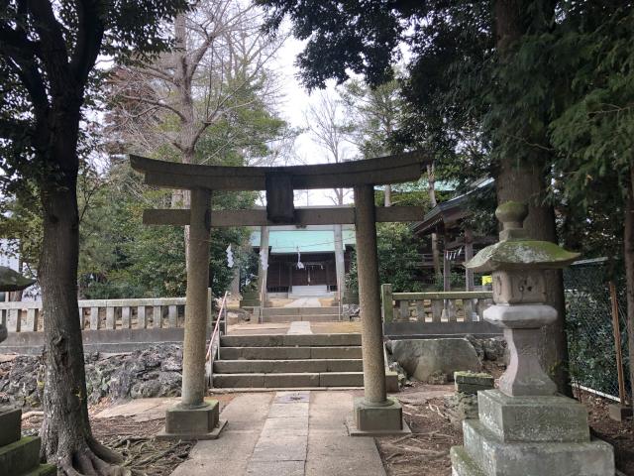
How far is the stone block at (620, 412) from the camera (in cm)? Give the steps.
Edges: (608, 412), (632, 412)
Physical span ≈ 30.8 cm
Span in pixels = 632 − 608 = 24 px
Focal length ≈ 430 px
Depth = focal length × physical span ÷ span in pixels = 430 × 30.8 ÷ 24 = 551.8 cm
